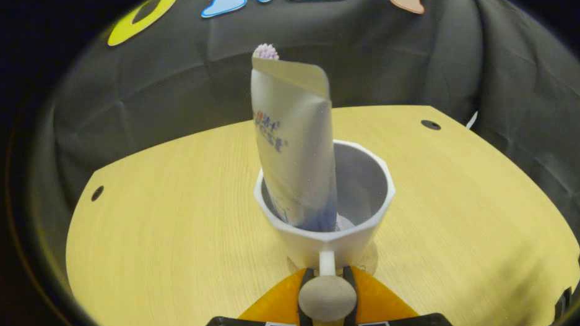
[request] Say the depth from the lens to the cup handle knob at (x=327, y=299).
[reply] 7.1cm.
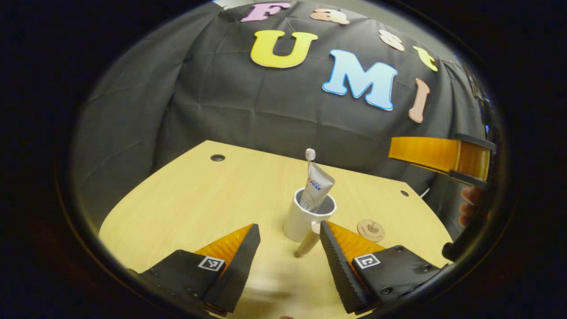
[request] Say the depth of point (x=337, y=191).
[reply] 45.1cm.
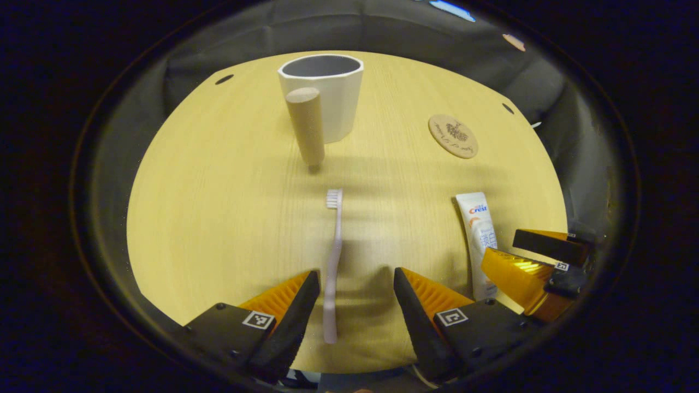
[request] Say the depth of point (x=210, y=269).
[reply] 14.0cm.
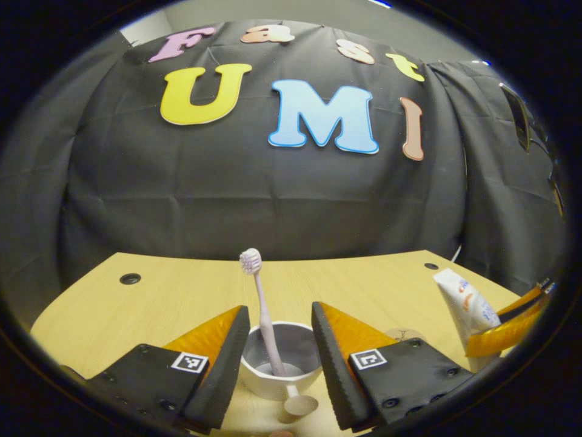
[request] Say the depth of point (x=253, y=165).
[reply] 55.3cm.
